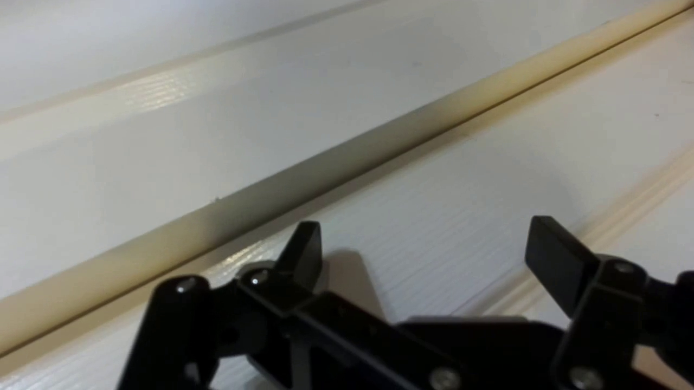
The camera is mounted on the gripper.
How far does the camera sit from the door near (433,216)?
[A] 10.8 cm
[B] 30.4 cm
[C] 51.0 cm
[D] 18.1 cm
[D] 18.1 cm
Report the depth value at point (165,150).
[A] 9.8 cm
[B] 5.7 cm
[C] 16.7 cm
[C] 16.7 cm
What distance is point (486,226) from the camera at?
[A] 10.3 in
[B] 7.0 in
[B] 7.0 in
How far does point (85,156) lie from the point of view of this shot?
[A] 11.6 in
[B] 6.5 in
[B] 6.5 in
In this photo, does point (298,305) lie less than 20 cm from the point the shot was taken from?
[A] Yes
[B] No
[A] Yes
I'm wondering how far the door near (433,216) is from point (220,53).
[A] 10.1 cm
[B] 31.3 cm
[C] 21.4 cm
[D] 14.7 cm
[D] 14.7 cm
